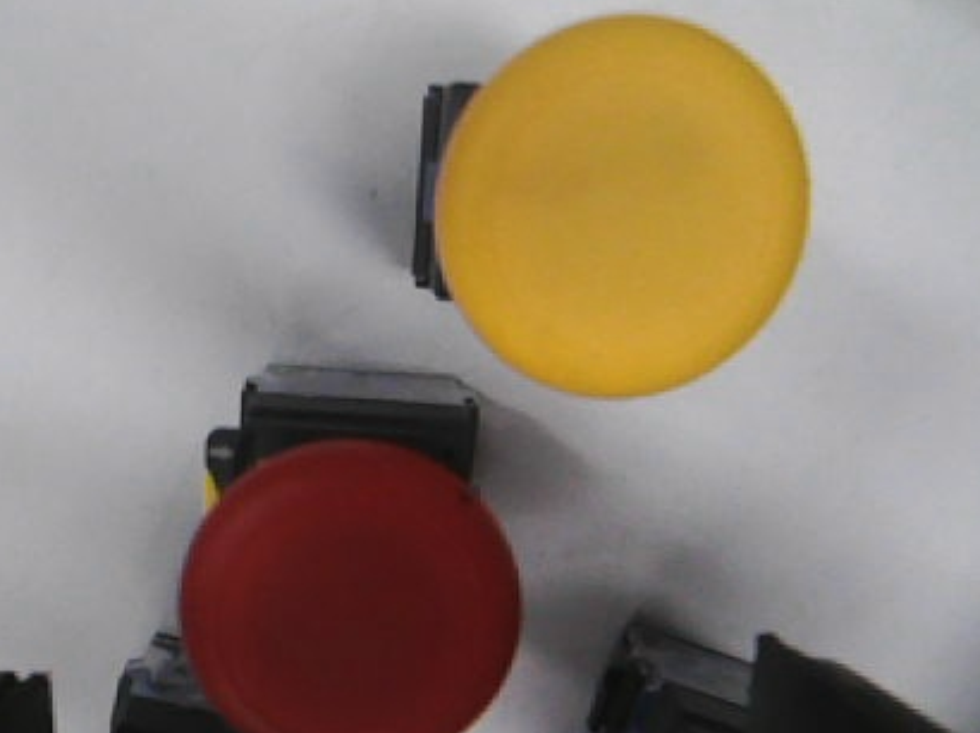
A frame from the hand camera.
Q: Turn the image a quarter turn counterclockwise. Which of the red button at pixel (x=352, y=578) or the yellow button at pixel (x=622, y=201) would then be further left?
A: the yellow button
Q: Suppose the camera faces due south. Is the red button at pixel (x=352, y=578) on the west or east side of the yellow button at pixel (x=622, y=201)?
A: east
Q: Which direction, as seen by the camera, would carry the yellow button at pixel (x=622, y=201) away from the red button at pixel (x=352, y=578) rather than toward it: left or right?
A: right
